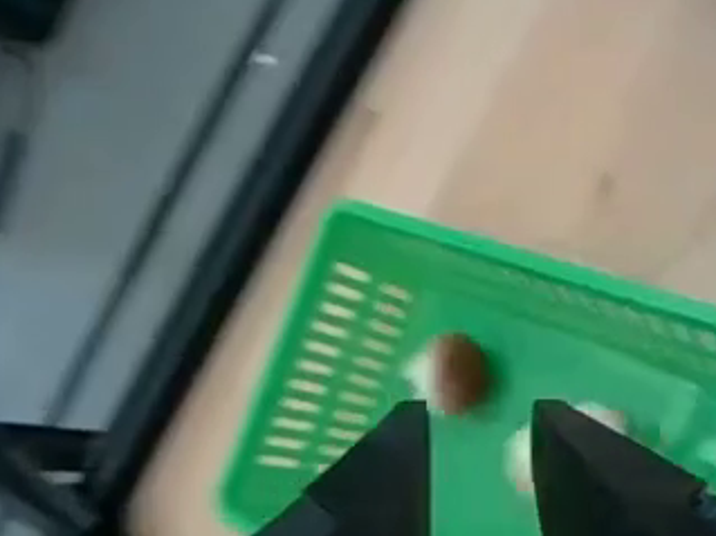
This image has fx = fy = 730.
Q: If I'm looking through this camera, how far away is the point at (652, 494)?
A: In camera coordinates, the point at (652, 494) has a depth of 7.0 cm.
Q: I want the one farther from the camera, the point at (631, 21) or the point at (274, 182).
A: Of the two, the point at (631, 21) and the point at (274, 182), the farther is the point at (274, 182).
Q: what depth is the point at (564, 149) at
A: The distance from the camera to the point at (564, 149) is 26.6 cm.
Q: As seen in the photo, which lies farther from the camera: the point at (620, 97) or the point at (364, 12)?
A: Between the point at (620, 97) and the point at (364, 12), the one lying at greater depth is the point at (364, 12).
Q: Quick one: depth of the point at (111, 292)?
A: From the viewpoint of this photo, the point at (111, 292) is 172.1 cm away.
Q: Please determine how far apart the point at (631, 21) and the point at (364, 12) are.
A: The actual distance between the point at (631, 21) and the point at (364, 12) is close to 11.2 cm.
